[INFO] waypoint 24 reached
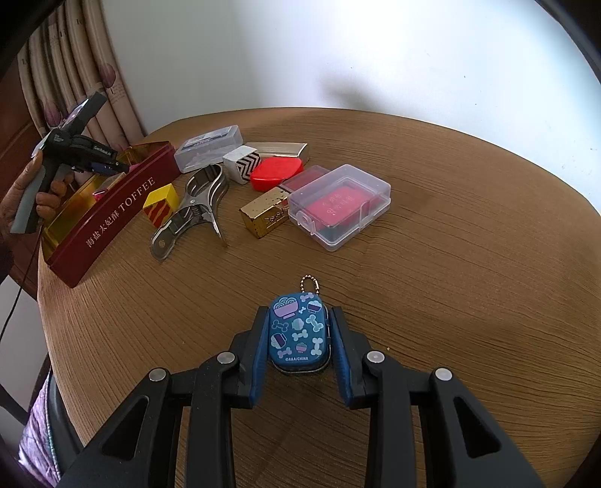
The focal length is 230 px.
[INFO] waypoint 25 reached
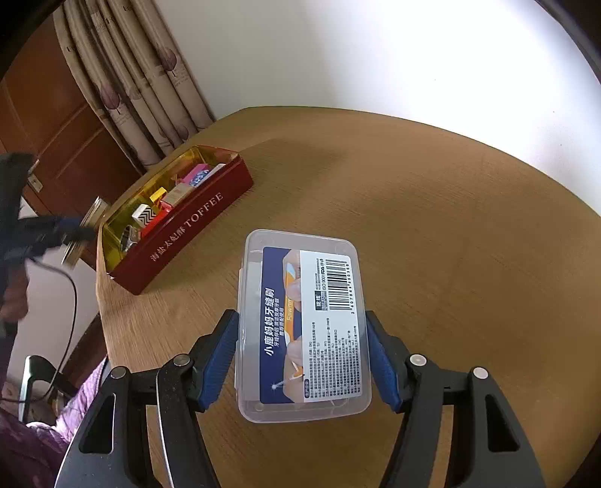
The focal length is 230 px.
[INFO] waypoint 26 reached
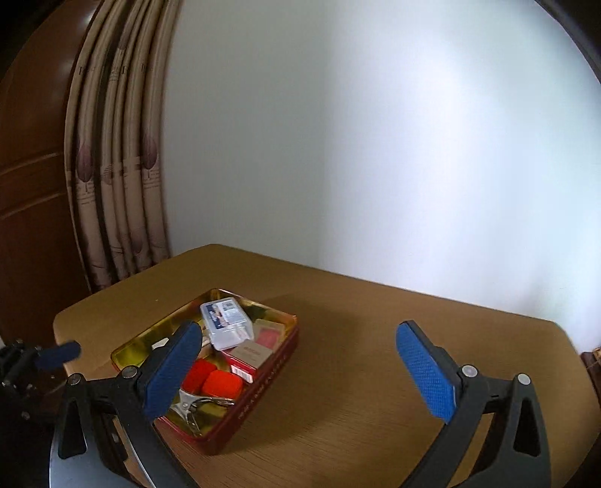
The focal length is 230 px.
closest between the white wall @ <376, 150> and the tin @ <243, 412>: the tin
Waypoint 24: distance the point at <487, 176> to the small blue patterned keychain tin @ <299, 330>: 26.7 centimetres
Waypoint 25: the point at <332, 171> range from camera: 30.2 centimetres
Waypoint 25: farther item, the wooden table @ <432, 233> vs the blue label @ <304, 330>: the wooden table
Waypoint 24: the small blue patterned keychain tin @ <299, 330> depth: 10.0 centimetres
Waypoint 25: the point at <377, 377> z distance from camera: 8.5 centimetres
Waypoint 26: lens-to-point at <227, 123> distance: 60.7 centimetres
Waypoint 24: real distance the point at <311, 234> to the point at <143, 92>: 91.2 centimetres
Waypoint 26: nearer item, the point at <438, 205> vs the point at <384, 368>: the point at <384, 368>
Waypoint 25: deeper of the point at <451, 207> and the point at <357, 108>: the point at <357, 108>
